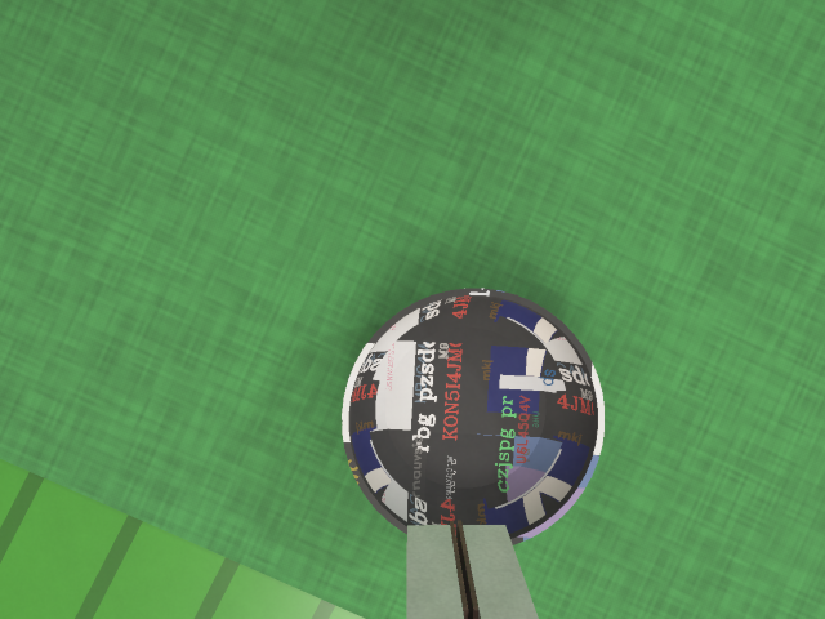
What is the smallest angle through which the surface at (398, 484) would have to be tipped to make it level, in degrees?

50

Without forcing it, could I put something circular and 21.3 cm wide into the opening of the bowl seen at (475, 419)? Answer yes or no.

No.

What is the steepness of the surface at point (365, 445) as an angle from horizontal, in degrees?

60

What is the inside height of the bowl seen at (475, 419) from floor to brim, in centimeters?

2.7

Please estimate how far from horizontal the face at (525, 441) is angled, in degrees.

0

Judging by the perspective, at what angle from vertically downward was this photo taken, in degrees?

2

